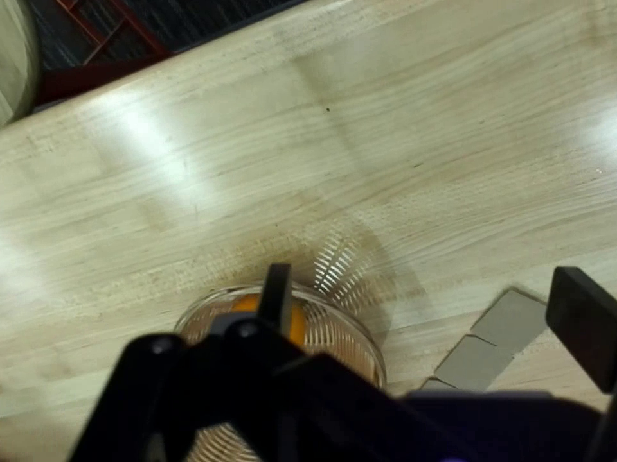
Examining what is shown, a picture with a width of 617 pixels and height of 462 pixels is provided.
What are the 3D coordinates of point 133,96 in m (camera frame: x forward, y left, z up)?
(0.305, 0.111, 0.085)

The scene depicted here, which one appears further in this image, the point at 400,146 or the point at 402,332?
the point at 402,332

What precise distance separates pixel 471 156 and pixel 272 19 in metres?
0.15

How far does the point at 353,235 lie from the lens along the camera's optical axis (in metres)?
0.33

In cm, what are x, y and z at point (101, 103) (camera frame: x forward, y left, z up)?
(31.0, 13.2, 8.2)

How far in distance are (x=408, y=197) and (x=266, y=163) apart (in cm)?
9.7

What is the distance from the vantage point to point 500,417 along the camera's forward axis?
3.41 inches

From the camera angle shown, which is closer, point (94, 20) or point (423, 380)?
point (423, 380)

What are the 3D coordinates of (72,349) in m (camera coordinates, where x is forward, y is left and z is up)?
(0.414, 0.201, -0.101)

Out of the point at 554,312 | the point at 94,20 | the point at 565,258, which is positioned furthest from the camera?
the point at 94,20

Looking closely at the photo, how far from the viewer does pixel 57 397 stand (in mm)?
445

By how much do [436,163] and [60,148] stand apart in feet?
0.82

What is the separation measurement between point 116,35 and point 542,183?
1.23 metres

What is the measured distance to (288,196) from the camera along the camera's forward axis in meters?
0.32

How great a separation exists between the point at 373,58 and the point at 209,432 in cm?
32.4

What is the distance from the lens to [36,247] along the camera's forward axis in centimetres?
36.9

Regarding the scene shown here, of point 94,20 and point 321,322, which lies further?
point 94,20

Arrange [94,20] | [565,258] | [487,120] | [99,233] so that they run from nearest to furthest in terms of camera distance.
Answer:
[487,120] → [565,258] → [99,233] → [94,20]

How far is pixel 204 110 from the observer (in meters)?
0.30

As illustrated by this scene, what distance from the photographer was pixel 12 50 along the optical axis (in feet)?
2.07

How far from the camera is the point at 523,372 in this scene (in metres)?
0.36

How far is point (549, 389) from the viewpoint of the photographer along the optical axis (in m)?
0.36

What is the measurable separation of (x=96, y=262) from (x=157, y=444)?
0.32 metres
